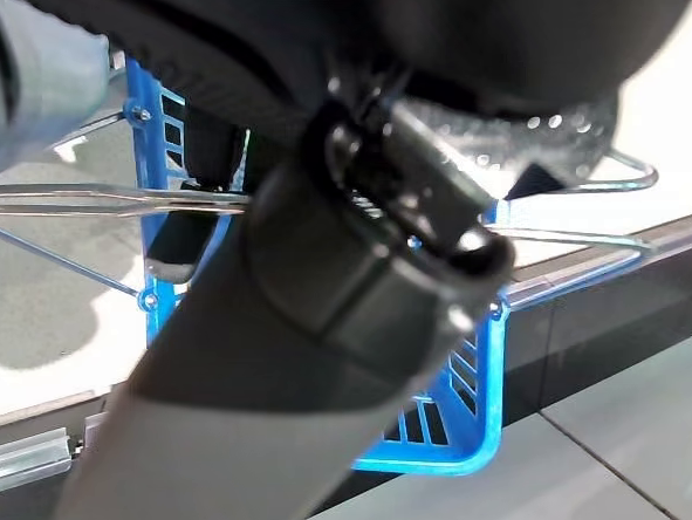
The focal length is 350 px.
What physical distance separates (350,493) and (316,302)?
69.9cm

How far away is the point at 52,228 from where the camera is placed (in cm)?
45.8

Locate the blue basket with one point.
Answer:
[459,442]

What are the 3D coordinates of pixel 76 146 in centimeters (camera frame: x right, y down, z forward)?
(-33.8, -14.2, 44.3)

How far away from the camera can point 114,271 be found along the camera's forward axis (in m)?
0.50

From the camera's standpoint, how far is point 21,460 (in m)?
0.40

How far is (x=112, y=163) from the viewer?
1.520 ft

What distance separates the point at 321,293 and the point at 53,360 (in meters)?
0.64

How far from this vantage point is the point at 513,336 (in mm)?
669

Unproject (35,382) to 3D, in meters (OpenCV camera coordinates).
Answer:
(-0.456, 0.180, 0.505)

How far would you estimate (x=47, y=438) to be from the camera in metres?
0.41

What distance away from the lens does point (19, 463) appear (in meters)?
0.39

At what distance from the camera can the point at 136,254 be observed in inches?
19.84
